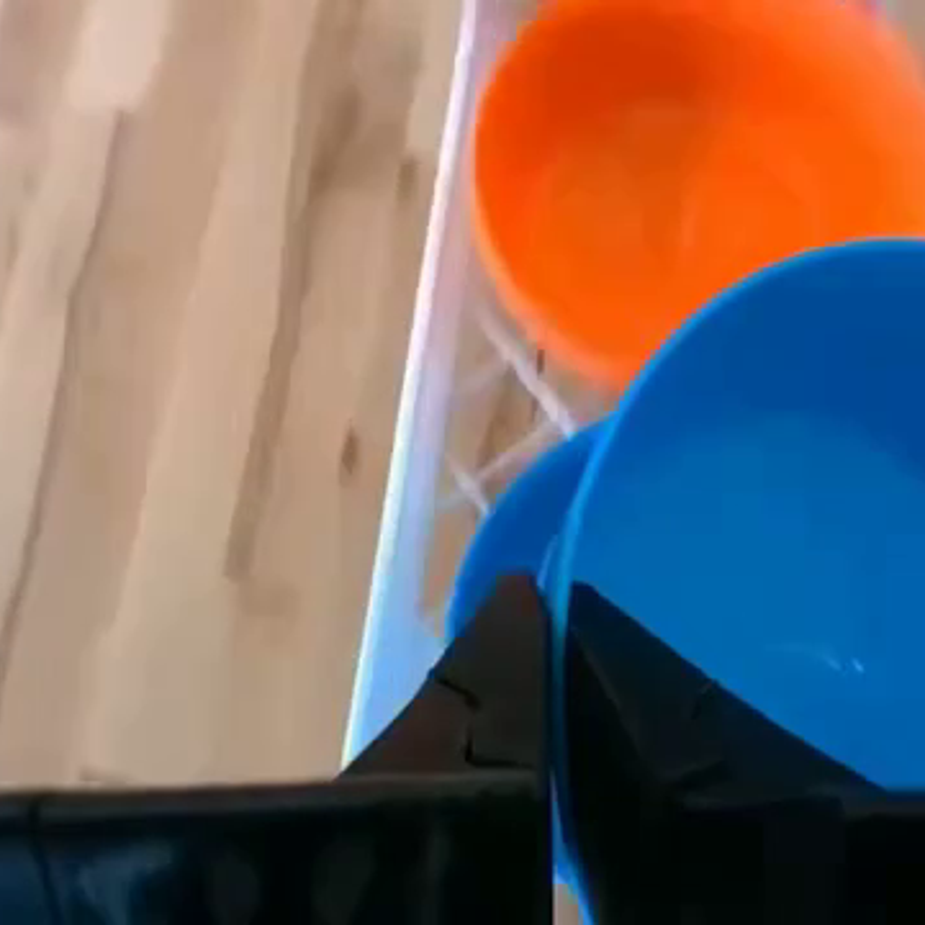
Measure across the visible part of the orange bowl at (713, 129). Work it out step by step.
Physical size ≈ 12.2 cm
Opposite edges: (479, 245), (905, 45)
Size in the image = sqrt((905 - 479)^2 + (245 - 45)^2) = 471 px
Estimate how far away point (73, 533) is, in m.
0.388
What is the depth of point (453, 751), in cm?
6.3
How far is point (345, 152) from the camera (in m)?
0.417
